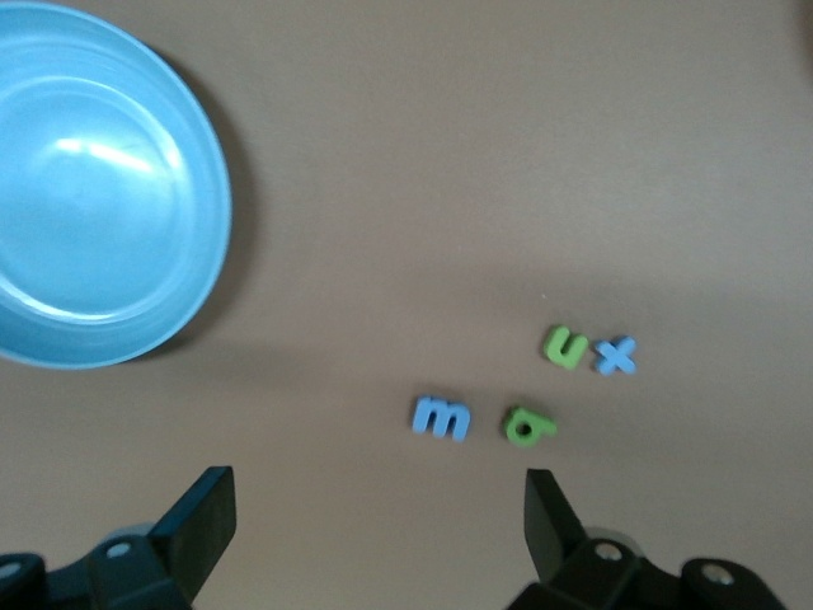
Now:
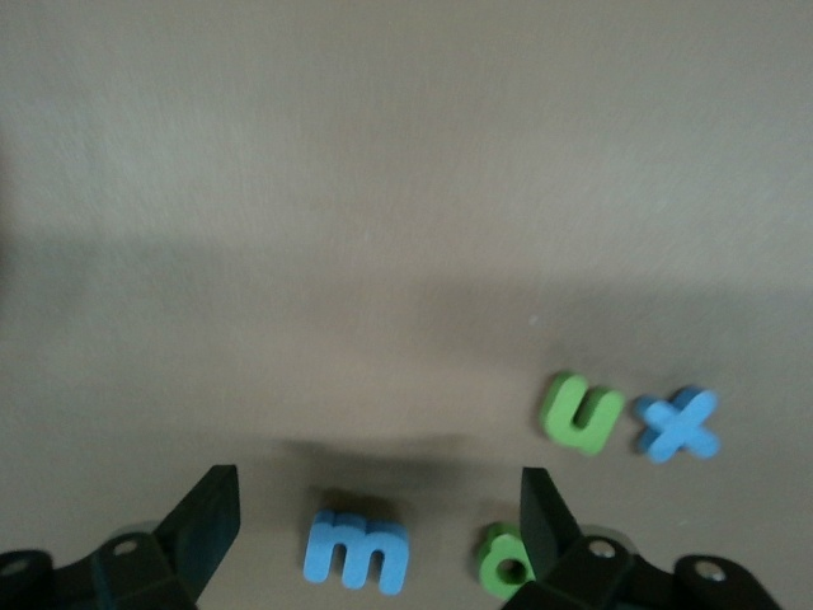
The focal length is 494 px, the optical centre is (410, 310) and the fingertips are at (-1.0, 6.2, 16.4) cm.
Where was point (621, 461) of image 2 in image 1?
[585, 373]
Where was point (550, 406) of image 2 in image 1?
[549, 342]
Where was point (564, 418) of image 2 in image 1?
[556, 349]
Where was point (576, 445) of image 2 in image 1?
[562, 363]
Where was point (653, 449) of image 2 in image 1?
[602, 367]
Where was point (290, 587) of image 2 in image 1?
[403, 436]
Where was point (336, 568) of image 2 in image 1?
[430, 426]
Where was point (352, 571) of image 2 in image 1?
[438, 427]
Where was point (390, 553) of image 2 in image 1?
[460, 418]
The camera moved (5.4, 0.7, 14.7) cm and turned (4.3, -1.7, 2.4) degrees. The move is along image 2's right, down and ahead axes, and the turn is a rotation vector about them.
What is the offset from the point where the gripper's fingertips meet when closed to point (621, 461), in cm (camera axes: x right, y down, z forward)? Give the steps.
Match in image 1: (585, 373)
Lens distortion: small
Corrected for the turn = (585, 373) rotated by (-4.3, 1.7, -2.4) degrees = (607, 404)
Shift in y = 404 − 461 = -57 px
Pixels from centre = 404 − 310 = 94 px
Depth = (focal length × move down − pixels from centre × move ahead) / shift = (494 × 0.7 − 94 × 14.7) / (-57) = (345.8 − 1381.8) / (-57) = -1036 / (-57) = 18.2 cm
Right of the camera = (x − centre x) × depth / focal length = (621 − 410) × 18.2 / 494 = 7.8 cm
Down from the camera = (y − centre y) × depth / focal length = (461 − 310) × 18.2 / 494 = 5.6 cm
From the fingertips = (right, down, depth) − fingertips = (7.8, 5.6, 18.2) − (-1.0, 6.2, 16.4) = (8.8, -0.6, 1.8) cm
Would closing now pinch that exact spot? no
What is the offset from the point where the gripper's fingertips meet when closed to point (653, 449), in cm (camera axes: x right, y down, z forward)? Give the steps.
Match in image 1: (602, 367)
Lens distortion: small
Corrected for the turn = (602, 367) rotated by (-4.3, 1.7, -2.4) degrees = (624, 397)
Shift in y = 397 − 449 = -52 px
Pixels from centre = 397 − 310 = 87 px
Depth = (focal length × move down − pixels from centre × move ahead) / shift = (494 × 0.7 − 87 × 14.7) / (-52) = (345.8 − 1278.9) / (-52) = -933.1 / (-52) = 17.9 cm
Right of the camera = (x − centre x) × depth / focal length = (653 − 410) × 17.9 / 494 = 8.8 cm
Down from the camera = (y − centre y) × depth / focal length = (449 − 310) × 17.9 / 494 = 5.0 cm
From the fingertips = (right, down, depth) − fingertips = (8.8, 5.0, 17.9) − (-1.0, 6.2, 16.4) = (9.8, -1.2, 1.5) cm
Would closing now pinch that exact spot? no
